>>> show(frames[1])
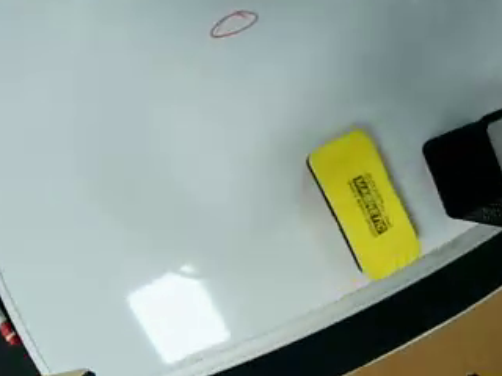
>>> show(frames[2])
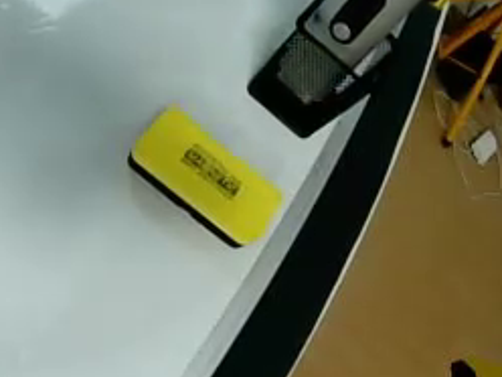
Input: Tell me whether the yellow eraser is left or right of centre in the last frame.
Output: Left.
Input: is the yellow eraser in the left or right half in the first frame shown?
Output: Right.
